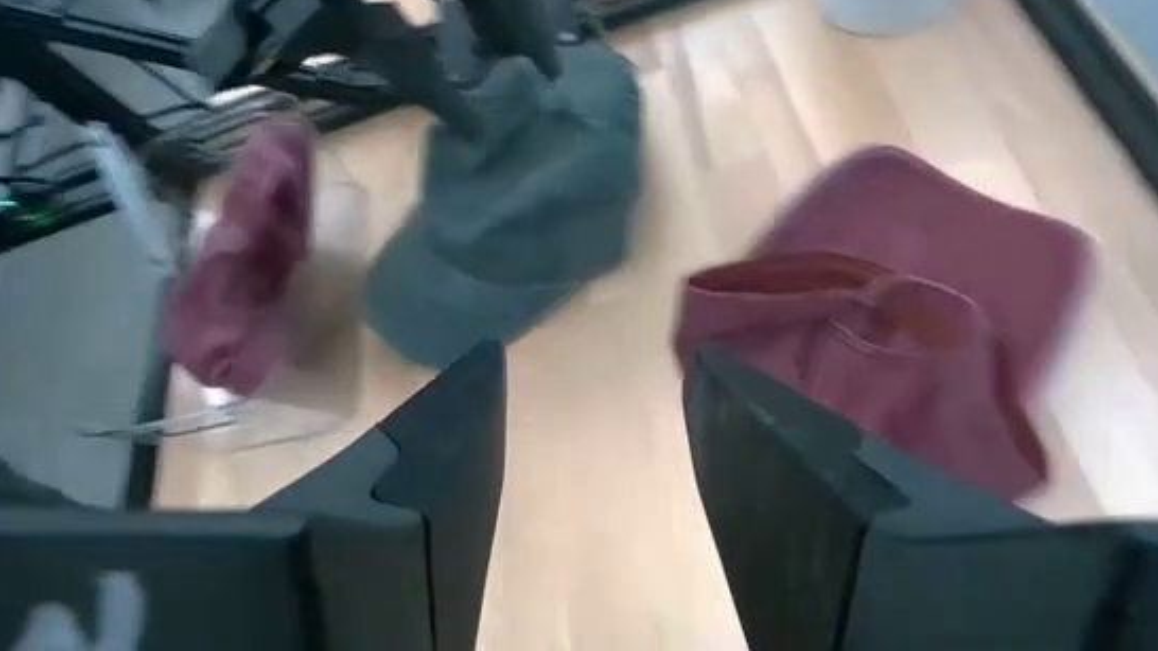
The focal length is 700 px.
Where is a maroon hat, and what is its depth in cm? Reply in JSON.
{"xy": [227, 314], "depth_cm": 44.5}
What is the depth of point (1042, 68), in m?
0.47
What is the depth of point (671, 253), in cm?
50.5
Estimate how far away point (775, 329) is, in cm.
42.0
